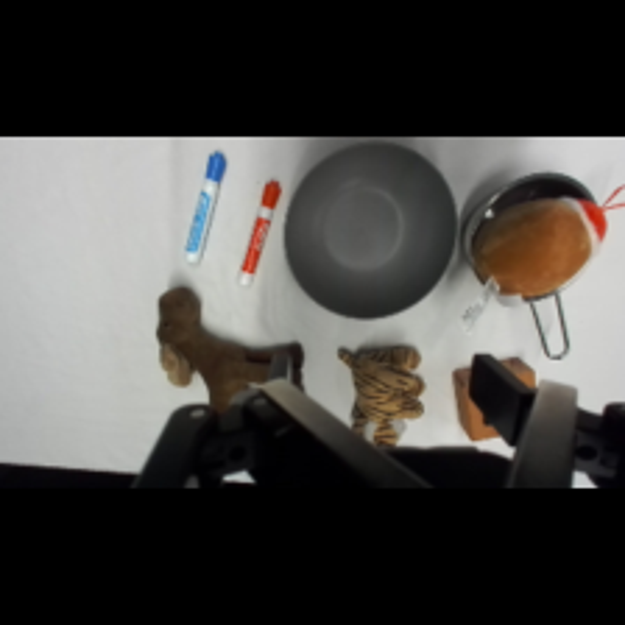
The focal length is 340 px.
- Is the deer neither right of the centre nor in the exact middle of the photo? Return JSON.
- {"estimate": "yes"}
- Which direction word would guide someone correctly about where the orange ball is relative to the deer, right or left? Return JSON.
- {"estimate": "right"}
- In a horizontally flipped copy of this photo, which side would the orange ball be on compared with the stripy plush toy, left or right? Return JSON.
- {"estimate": "left"}
